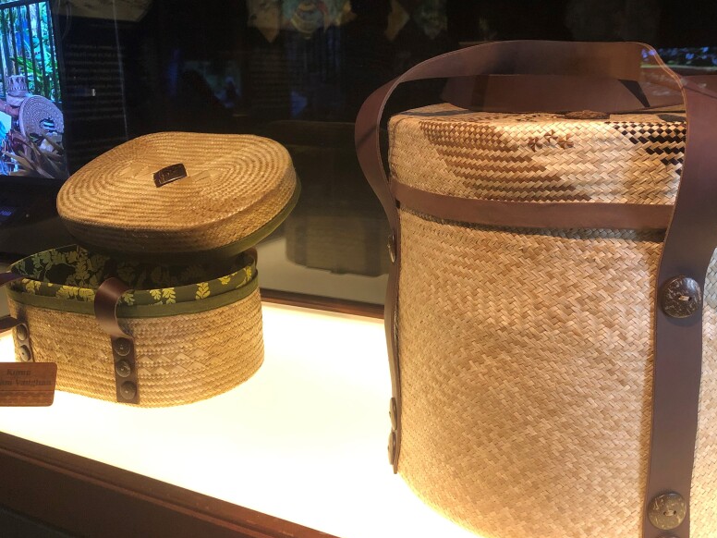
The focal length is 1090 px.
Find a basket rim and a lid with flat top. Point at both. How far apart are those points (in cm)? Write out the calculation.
Basket rim: at (136, 309), depth ≈ 107.6 cm
Lid with flat top: at (179, 195), depth ≈ 112.8 cm
Difference across the image ≈ 12.0 cm
Depth difference = 112.8 - 107.6 = 5.2 cm
Total distance = sqrt(difference across the image^2 + depth difference^2) = sqrt(12.0^2 + 5.2^2) = 13.1 cm
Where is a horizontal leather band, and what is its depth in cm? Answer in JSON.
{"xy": [579, 212], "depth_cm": 79.7}
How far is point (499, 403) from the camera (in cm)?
84.5
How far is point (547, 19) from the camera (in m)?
1.181
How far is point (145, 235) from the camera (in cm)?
110.0
